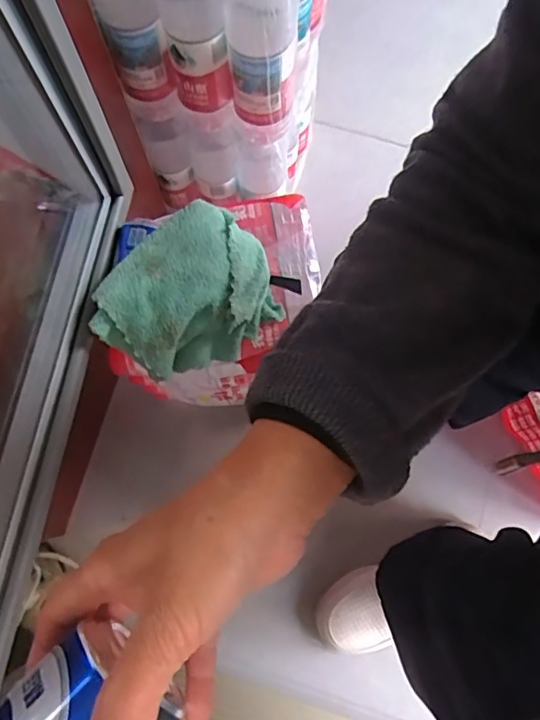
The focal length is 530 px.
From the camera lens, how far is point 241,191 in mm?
736

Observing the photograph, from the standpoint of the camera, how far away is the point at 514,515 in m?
0.733

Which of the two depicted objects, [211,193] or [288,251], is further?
[211,193]

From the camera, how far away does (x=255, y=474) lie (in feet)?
0.682

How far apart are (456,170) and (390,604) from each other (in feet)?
1.386

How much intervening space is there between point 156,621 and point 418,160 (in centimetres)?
24.3

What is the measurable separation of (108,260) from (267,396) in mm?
329

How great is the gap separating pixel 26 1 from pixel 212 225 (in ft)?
0.684

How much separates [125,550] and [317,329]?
0.121 metres

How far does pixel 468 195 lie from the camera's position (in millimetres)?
265

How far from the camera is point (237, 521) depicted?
20.0 cm

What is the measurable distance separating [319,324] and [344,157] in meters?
0.690

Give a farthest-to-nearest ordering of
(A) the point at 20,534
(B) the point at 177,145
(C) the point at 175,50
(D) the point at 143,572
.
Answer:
(B) the point at 177,145
(C) the point at 175,50
(A) the point at 20,534
(D) the point at 143,572

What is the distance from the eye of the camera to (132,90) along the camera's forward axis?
57.4cm

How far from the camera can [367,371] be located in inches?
8.87

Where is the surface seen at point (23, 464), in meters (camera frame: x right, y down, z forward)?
(-0.212, 0.090, 0.460)

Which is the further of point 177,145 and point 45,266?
point 177,145

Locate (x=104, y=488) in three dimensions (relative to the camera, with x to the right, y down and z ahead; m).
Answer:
(-0.228, 0.178, 0.737)

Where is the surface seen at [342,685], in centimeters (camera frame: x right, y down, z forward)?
(9.4, 41.8, 68.8)

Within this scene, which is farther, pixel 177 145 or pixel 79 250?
pixel 177 145

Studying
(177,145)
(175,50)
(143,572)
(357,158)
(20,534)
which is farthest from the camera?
(357,158)

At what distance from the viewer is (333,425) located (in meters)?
0.215

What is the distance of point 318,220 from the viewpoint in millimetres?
854
